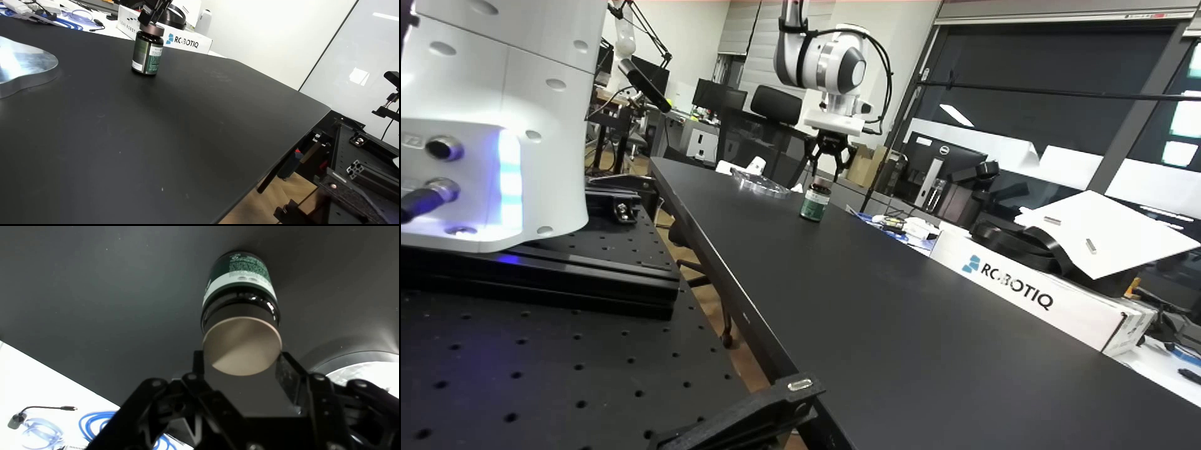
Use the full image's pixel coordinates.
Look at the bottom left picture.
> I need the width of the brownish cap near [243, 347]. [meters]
0.052 m
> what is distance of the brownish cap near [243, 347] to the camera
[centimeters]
15.8 cm
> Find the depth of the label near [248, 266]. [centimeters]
19.6 cm
